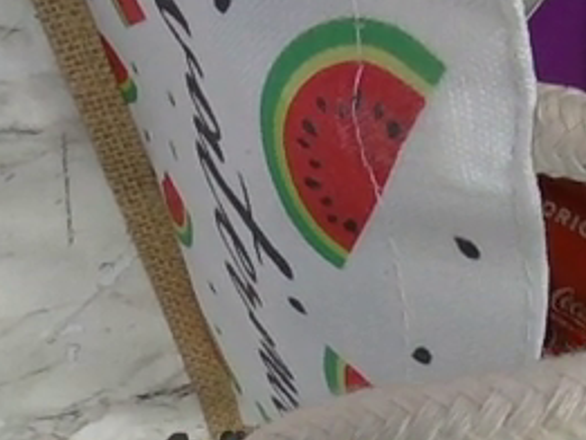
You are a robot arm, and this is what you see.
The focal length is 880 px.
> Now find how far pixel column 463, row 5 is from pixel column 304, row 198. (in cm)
About 5.3 cm.
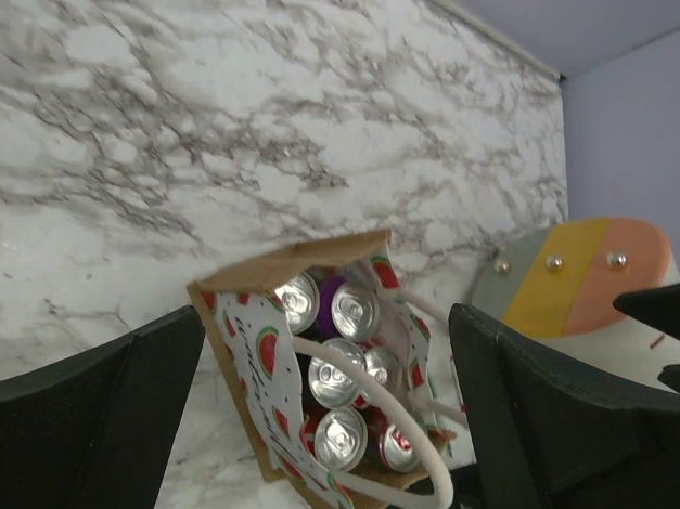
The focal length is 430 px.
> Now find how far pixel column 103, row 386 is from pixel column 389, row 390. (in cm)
About 33.4 cm.
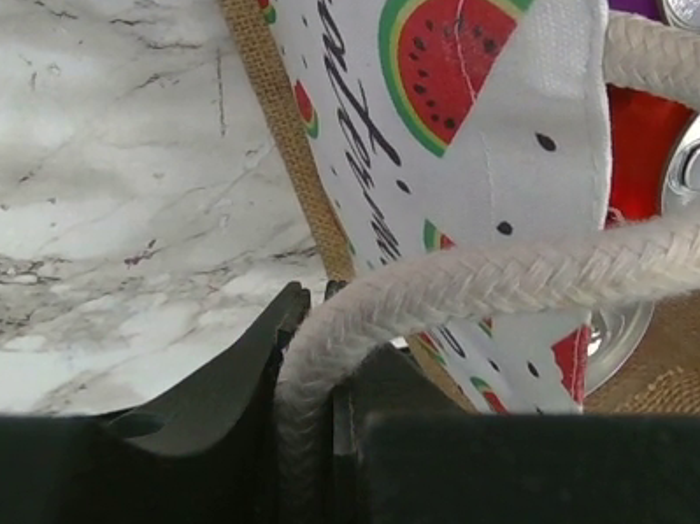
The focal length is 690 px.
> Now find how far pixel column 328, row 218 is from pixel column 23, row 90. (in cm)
About 12.2 cm.
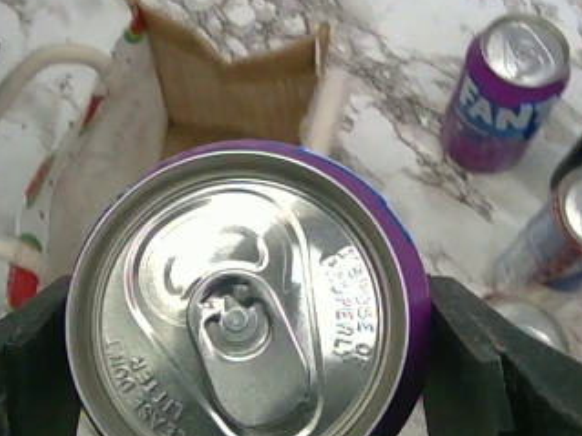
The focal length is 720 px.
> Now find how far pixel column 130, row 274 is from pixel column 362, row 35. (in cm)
About 48.4 cm.
